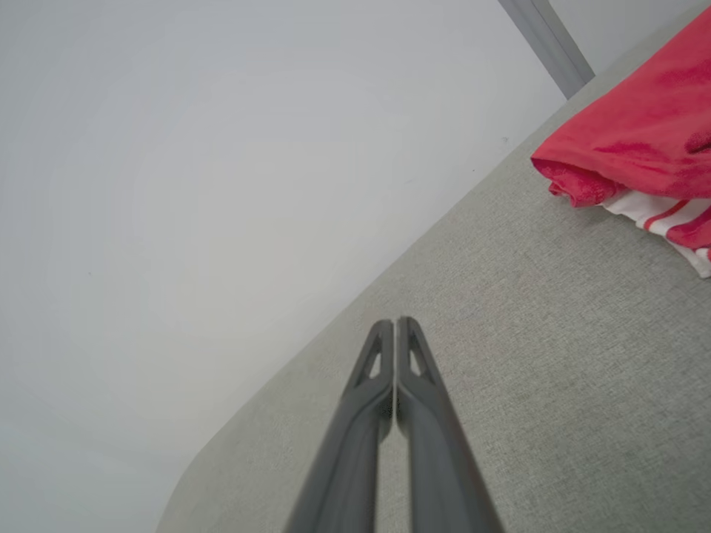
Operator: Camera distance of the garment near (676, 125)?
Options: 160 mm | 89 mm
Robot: 160 mm
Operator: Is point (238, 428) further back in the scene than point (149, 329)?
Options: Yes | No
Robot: No
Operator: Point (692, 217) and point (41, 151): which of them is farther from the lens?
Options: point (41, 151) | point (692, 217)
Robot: point (41, 151)
